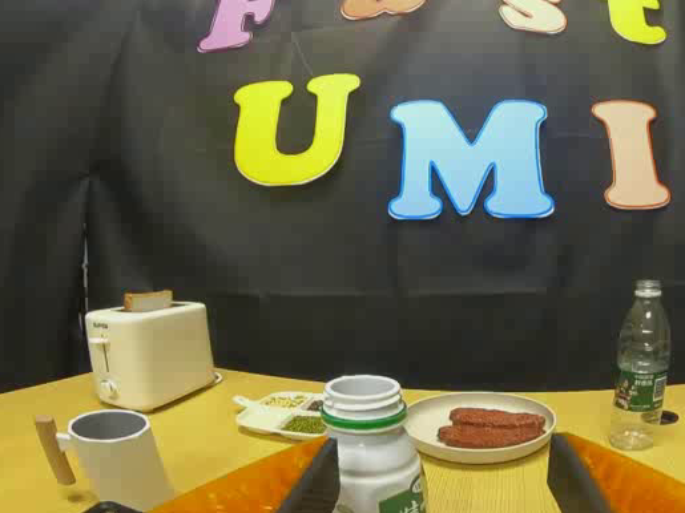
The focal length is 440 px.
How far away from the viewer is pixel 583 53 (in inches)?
31.10

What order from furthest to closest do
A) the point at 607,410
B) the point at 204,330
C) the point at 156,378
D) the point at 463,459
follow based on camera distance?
the point at 204,330
the point at 156,378
the point at 607,410
the point at 463,459

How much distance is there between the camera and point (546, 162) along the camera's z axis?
800mm

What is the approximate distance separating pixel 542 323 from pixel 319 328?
45.3 centimetres

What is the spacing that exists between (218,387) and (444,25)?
1.004 m

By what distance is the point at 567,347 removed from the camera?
0.766 metres

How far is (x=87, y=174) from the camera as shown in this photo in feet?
3.631

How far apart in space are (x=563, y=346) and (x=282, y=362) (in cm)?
58.9

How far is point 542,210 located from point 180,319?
0.705m

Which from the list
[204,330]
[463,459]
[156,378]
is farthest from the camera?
[204,330]

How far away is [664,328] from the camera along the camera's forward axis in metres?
0.379

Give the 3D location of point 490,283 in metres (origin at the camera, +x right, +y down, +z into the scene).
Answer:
(0.286, 0.061, 0.813)

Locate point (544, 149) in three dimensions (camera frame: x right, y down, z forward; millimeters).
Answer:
(403, -260, 802)

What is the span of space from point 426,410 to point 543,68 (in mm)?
835

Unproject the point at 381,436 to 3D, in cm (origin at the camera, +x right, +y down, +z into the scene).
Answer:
(1.3, 8.5, 16.6)

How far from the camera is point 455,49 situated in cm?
86.0

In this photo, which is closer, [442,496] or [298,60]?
[442,496]

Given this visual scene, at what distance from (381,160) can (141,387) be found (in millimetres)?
662

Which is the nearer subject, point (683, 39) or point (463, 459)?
point (463, 459)

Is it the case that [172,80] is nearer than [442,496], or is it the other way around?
[442,496]

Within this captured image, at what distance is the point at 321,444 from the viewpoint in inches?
5.67

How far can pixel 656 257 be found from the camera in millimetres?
730

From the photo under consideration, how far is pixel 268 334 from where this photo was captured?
0.926 metres
